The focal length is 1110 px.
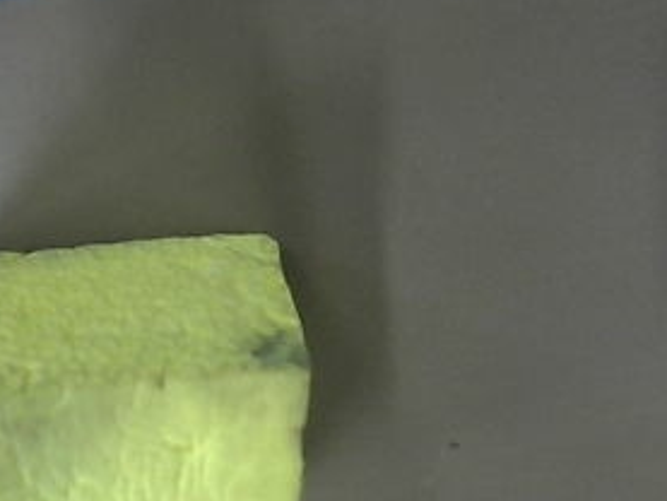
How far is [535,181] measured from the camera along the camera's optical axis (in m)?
0.215

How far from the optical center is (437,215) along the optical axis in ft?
0.704

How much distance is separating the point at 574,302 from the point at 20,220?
108 millimetres

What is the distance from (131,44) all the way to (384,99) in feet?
0.153

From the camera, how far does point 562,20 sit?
8.07 inches

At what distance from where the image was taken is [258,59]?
198mm

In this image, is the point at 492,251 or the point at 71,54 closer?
the point at 71,54

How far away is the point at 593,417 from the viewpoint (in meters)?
0.237

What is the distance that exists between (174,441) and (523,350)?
9.4 cm

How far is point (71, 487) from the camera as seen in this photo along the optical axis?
0.156 meters

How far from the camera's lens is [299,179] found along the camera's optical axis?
20.8cm

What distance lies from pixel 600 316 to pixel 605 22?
58 millimetres

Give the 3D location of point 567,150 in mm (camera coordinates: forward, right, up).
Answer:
(214, 43, 18)

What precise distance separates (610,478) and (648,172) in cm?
6.7

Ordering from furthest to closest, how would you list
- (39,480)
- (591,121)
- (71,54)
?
1. (591,121)
2. (71,54)
3. (39,480)

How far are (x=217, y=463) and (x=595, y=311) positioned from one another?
0.324ft

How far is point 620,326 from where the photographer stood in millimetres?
230

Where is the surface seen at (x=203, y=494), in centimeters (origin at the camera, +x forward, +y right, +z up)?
(15.9, -1.9, -3.5)

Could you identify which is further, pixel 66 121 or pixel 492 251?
pixel 492 251

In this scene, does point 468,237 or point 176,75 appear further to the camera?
point 468,237

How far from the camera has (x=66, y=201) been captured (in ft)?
0.661

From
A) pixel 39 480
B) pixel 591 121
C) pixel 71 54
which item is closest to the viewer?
pixel 39 480

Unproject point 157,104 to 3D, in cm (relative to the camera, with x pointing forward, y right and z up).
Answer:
(19.8, -3.1, 2.6)
